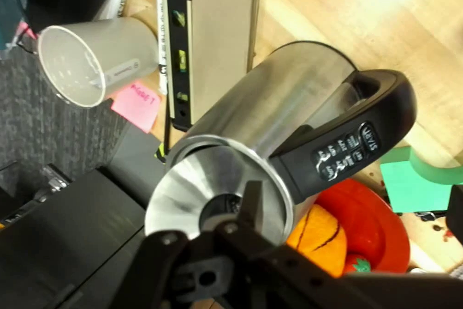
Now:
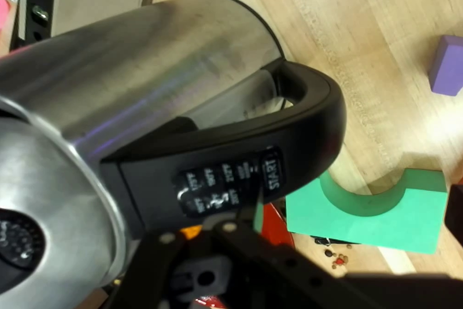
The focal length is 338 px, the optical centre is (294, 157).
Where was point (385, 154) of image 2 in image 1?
[462, 127]
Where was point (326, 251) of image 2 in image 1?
[434, 226]
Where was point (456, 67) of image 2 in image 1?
out of view
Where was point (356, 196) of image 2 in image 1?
[446, 169]
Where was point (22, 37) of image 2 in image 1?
[173, 116]
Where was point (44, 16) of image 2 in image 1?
[185, 98]
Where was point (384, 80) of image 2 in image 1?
[443, 67]
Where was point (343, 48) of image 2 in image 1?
[401, 53]
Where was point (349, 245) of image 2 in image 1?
hidden
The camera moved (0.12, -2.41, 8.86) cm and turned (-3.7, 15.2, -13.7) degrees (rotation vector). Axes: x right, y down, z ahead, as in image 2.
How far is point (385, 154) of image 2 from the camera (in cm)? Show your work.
In image 1: (462, 127)
Lens distortion: small
With the camera's turn undone = (462, 127) rotated by (3.7, -15.2, 13.7) degrees = (367, 136)
Disparity in x = 367 − 385 = -18 px
Pixels from centre = 367 − 294 = 73 px
Depth = (focal length × move right − pixels from centre × move ahead) ÷ disparity = (338 × 0.12 − 73 × 8.86) ÷ (-18) = (40.56 − 646.78) ÷ (-18) = -606.22 ÷ (-18) = 33.7 cm
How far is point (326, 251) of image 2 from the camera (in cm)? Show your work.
In image 1: (434, 226)
Lens distortion: small
With the camera's turn undone = (434, 226) rotated by (3.7, -15.2, 13.7) degrees = (321, 219)
Disparity in y = 219 − 251 = -32 px
Pixels from centre = 219 − 157 = 62 px
Depth = (focal length × move down − pixels from centre × move ahead) ÷ disparity = (338 × (-2.41) − 62 × 8.86) ÷ (-32) = (-814.58 − 549.32) ÷ (-32) = -1363.9 ÷ (-32) = 42.6 cm
